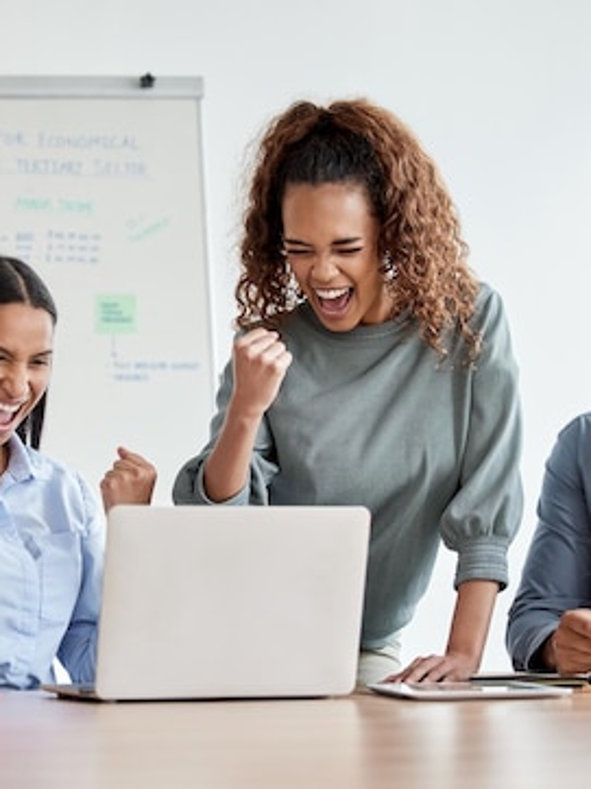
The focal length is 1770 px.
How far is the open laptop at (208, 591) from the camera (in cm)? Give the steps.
Opposite edges: (45, 686), (356, 686)
True span ~ 35.1 cm
Span in pixels = 356 - 45 = 311 px
Depth = focal length * true span / span in pixels = 1770 * 35.1 / 311 = 199.8 cm
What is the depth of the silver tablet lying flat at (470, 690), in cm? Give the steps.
Opposite edges: (369, 690), (572, 690)
True span ~ 23.6 cm
Span in pixels = 572 - 369 = 203 px
Depth = focal length * true span / span in pixels = 1770 * 23.6 / 203 = 205.8 cm
